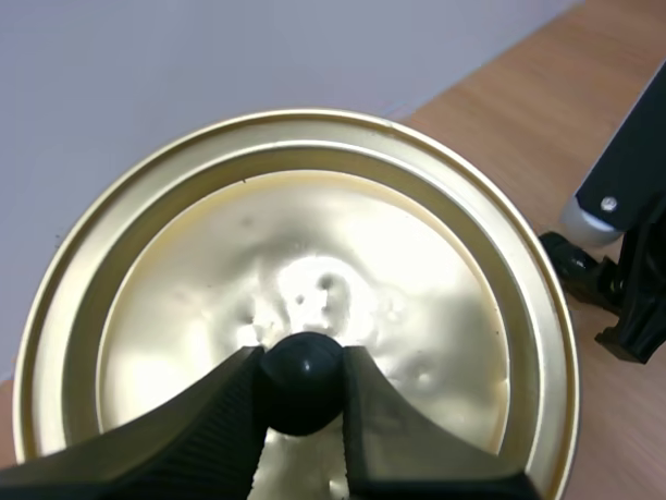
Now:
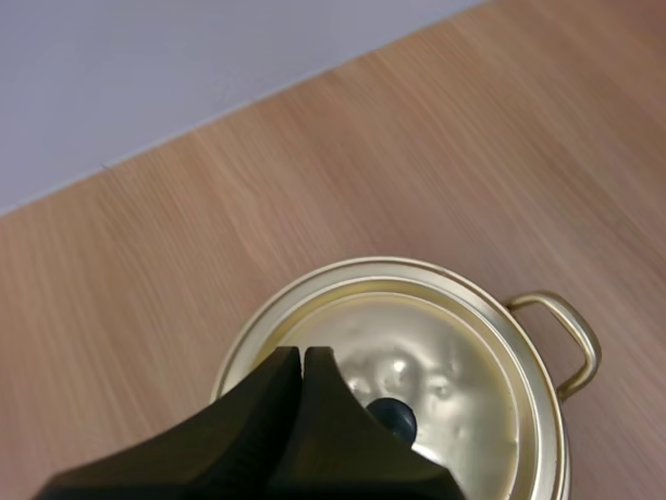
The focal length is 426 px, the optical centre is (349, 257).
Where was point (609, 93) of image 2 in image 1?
[554, 156]
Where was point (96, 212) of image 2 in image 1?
hidden
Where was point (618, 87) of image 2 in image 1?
[560, 151]
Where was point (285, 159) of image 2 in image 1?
hidden
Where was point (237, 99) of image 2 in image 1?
hidden
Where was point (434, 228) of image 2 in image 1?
hidden
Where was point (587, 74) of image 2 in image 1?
[531, 144]
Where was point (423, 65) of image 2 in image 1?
hidden
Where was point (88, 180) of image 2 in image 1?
hidden
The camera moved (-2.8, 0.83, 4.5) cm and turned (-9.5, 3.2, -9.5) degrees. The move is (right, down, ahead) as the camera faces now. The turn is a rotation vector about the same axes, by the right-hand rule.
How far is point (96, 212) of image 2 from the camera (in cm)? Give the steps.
In image 1: hidden, so can't triangulate
Depth ≈ 34.1 cm
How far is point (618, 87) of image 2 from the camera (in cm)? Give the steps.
In image 1: (560, 151)
Lens distortion: small
Without the rotation = (560, 151) rotated by (9.5, -3.2, 9.5) degrees = (561, 113)
Parallax in x = 561 - 618 = -57 px
Pixels from centre = 561 - 349 = 212 px
Depth = (focal length * move right - pixels from centre * move ahead) / parallax = (426 * (-2.8) - 212 * 4.5) / (-57) = (-1192.8 - 954) / (-57) = -2146.8 / (-57) = 37.7 cm
